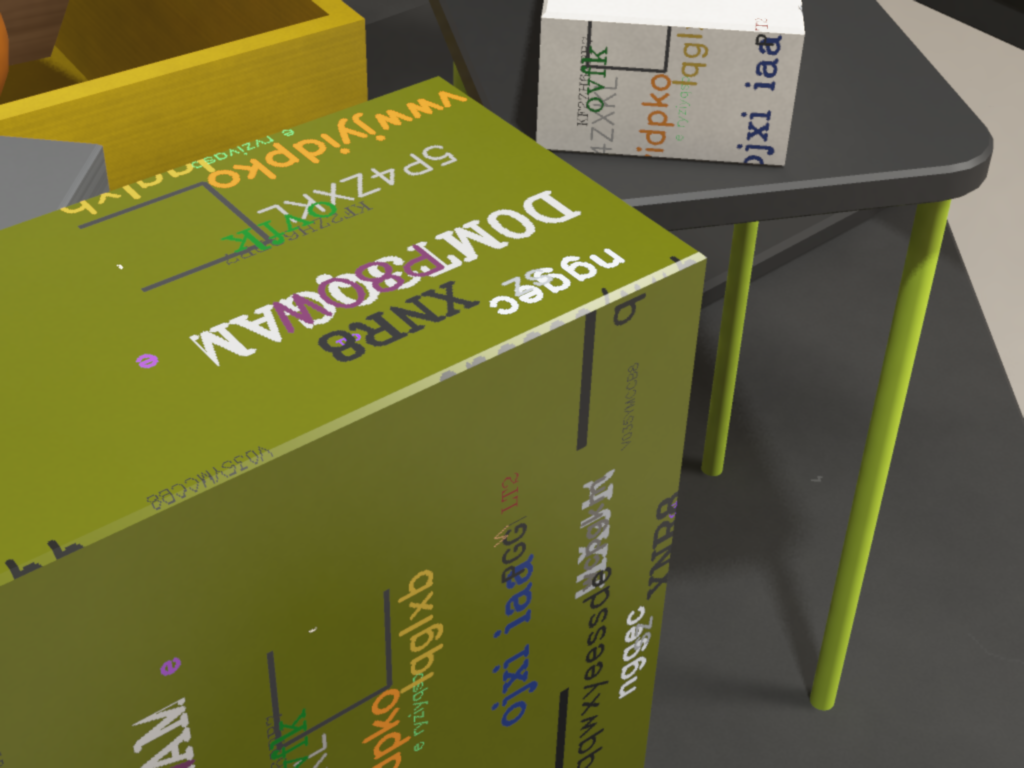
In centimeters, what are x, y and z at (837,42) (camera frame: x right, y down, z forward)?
(6.8, -7.1, 34.1)

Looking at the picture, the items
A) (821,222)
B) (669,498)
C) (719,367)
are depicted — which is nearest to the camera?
(669,498)

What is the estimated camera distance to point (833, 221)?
1.886 feet

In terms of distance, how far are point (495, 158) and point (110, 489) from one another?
81 millimetres

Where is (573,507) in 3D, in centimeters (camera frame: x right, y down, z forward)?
(0.9, 1.7, 22.6)

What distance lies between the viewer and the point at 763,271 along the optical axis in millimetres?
559

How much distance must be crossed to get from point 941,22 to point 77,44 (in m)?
1.63

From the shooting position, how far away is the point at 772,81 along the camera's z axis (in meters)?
0.29

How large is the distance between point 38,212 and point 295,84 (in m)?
0.17

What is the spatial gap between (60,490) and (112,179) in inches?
10.39

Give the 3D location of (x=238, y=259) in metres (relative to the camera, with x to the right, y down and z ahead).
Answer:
(-0.035, -0.016, 0.211)

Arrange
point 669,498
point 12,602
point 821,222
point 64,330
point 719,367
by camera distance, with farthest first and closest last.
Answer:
point 821,222 → point 719,367 → point 669,498 → point 64,330 → point 12,602

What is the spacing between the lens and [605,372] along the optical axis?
214 millimetres

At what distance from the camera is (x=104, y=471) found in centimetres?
17.9

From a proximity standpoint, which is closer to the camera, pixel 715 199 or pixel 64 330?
pixel 64 330

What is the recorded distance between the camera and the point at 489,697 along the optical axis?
0.782 feet

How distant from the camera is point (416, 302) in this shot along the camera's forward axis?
20.4 cm

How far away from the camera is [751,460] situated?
1.605ft

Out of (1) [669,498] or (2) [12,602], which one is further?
(1) [669,498]

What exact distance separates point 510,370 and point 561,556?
0.132 ft

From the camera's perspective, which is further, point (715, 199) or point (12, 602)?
point (715, 199)

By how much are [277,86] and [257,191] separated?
0.23 meters

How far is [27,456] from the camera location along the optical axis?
180 millimetres
